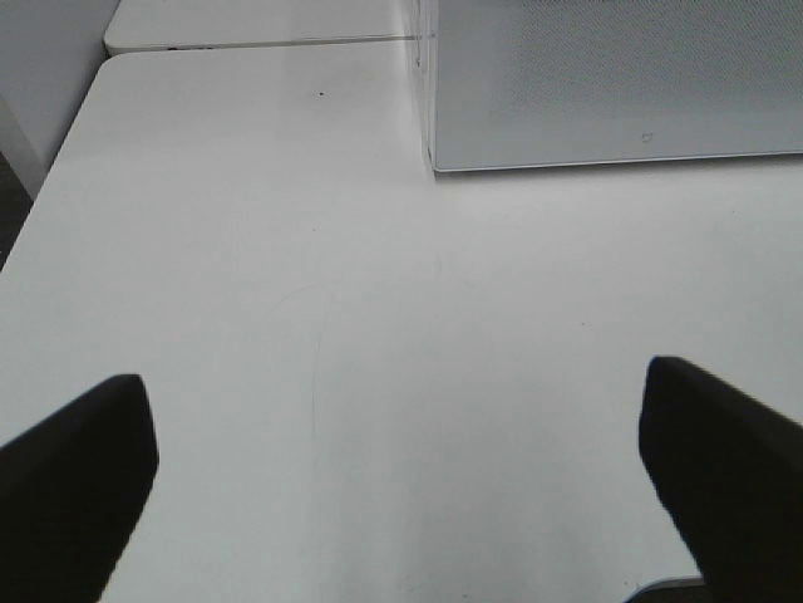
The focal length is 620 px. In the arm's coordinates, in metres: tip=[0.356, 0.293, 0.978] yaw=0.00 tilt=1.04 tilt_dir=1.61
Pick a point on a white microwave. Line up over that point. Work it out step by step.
White microwave: at (533, 82)
Going straight down, the gripper lands: below the picture
Gap right in the picture ≈ 0.096 m
Gap up in the picture ≈ 0.357 m
Picture right, in the arm's axes = (cos(yaw), sin(yaw)) = (cos(0.00), sin(0.00)) = (1.000, 0.000)
Picture up, in the arm's axes = (-sin(yaw), cos(yaw)) = (0.000, 1.000)
Move = gap right * picture right + gap up * picture up = 0.096 * (1.000, 0.000) + 0.357 * (0.000, 1.000) = (0.096, 0.357) m
Goal = tip + move = (0.356, 0.293) + (0.096, 0.357) = (0.452, 0.650) m
Distance to move = sqrt(0.096^2 + 0.357^2) = 0.370 m
Lined up to begin with (within 0.02 m)? 0.370 >= 0.02, so no
